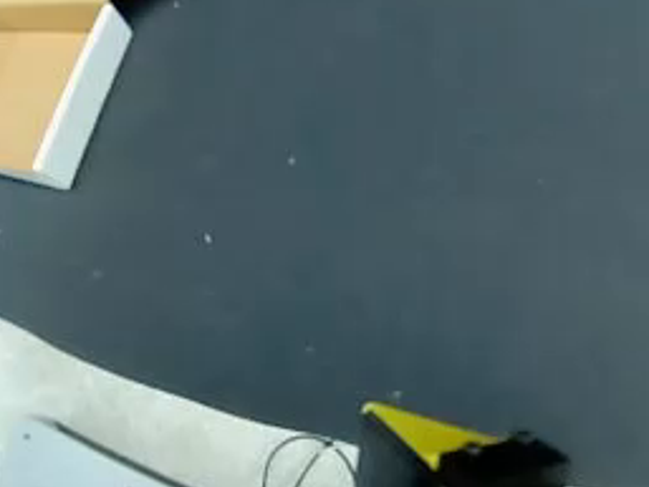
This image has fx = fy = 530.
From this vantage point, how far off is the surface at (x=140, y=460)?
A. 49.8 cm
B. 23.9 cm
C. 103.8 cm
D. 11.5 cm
C
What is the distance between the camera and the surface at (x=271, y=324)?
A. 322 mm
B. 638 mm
A
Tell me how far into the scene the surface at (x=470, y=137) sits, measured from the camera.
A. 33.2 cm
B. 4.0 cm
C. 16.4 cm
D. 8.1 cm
A
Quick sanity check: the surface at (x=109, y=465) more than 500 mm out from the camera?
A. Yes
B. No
A
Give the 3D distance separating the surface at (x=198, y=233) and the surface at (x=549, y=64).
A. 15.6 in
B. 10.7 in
B
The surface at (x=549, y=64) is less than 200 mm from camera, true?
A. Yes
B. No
B
